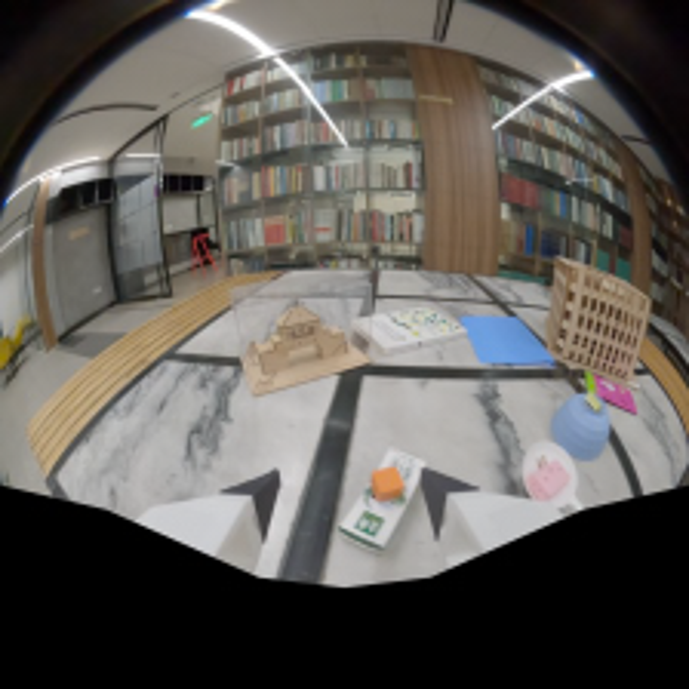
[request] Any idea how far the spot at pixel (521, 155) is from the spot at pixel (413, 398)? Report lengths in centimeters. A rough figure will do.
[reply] 261 centimeters
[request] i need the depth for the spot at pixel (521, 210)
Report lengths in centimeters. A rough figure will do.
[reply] 189 centimeters
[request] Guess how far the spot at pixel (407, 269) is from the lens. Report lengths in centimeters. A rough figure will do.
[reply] 227 centimeters
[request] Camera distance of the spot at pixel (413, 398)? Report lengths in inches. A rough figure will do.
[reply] 20 inches
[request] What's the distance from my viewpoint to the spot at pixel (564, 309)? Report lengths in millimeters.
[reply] 556 millimeters
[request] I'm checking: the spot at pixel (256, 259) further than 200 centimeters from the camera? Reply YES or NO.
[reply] YES
